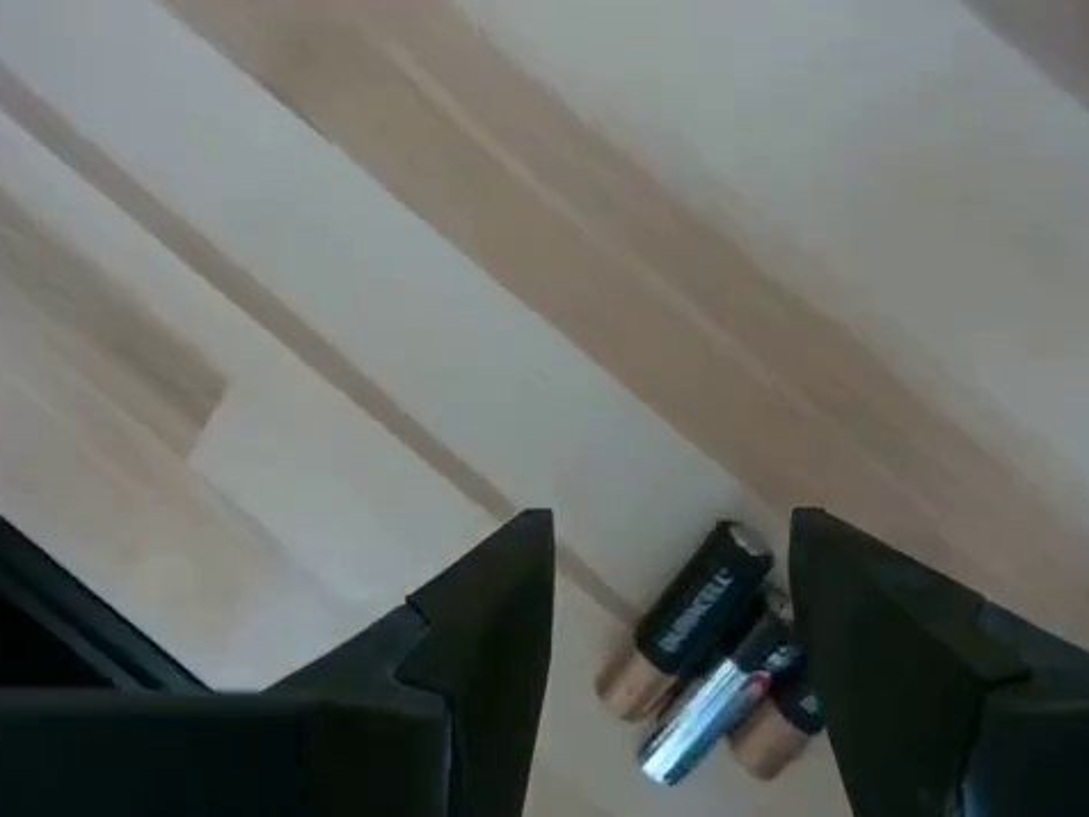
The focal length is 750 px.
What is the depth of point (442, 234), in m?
0.158
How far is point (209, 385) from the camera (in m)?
0.182
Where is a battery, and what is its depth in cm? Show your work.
Position in the image: (712, 593)
Endpoints: (657, 602), (715, 647)
Size in the image = √((715 - 657)² + (647 - 602)²) = 73 px
True size ≈ 1.6 cm
Distance from the camera = focal length · true size / size in the image = 750 · 1.6 / 73 = 16.4 cm
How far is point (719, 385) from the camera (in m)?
0.153
